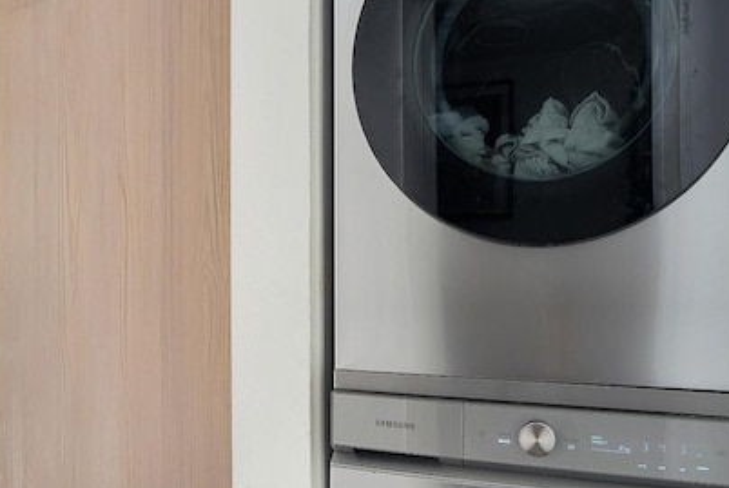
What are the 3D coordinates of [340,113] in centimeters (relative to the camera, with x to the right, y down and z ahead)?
(-3, -18, 80)

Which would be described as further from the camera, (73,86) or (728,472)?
(73,86)

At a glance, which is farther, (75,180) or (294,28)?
(75,180)

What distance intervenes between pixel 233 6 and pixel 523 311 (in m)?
0.58

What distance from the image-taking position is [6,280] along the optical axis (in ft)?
3.66

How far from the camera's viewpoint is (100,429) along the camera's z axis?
3.32 feet

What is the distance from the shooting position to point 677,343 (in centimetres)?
67

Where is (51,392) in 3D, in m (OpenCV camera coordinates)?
(-0.59, 0.28, 1.06)

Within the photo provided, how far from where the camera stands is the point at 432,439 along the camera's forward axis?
75cm

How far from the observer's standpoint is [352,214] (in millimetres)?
791

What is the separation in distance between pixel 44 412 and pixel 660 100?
112 centimetres

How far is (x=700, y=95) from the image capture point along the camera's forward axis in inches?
26.7

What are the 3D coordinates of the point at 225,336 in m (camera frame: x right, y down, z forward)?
(-0.22, 0.15, 0.91)

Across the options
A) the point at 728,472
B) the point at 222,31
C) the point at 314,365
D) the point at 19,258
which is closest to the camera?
the point at 728,472

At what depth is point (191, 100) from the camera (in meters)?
0.95

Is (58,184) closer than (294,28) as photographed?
No

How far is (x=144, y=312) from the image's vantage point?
976 millimetres

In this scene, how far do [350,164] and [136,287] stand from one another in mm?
455

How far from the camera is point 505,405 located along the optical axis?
723mm

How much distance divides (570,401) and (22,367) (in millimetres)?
980

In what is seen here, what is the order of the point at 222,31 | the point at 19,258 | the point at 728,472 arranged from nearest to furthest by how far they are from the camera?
1. the point at 728,472
2. the point at 222,31
3. the point at 19,258

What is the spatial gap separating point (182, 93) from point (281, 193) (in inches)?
12.0

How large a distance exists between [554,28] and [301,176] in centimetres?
36
